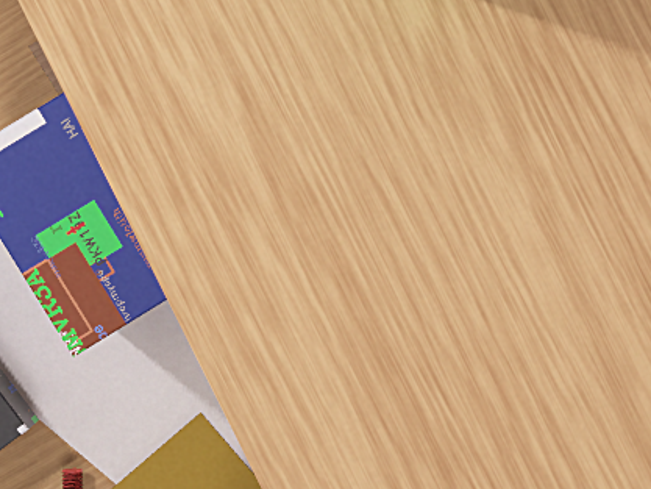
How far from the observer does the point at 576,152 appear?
56.3 cm

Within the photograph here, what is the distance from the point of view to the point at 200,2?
561 mm

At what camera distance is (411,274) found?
1.850 feet

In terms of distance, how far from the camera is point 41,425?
958mm

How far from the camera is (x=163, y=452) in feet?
3.132

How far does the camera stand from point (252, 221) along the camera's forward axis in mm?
563

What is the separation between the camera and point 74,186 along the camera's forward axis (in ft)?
2.595

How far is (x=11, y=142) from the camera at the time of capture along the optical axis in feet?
2.592
